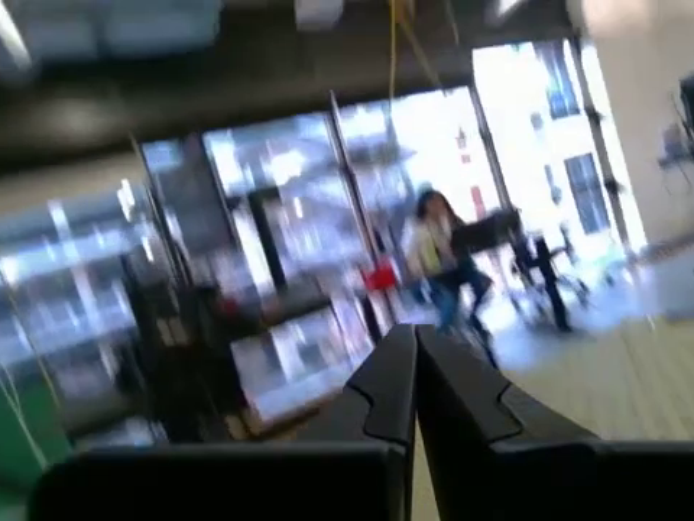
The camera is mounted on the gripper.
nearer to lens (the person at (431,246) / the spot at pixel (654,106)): person at (431,246)
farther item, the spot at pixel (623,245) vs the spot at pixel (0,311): spot at pixel (623,245)
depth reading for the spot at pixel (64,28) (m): 3.15
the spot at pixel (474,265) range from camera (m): 2.89
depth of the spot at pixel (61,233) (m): 3.34
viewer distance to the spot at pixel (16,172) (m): 3.28
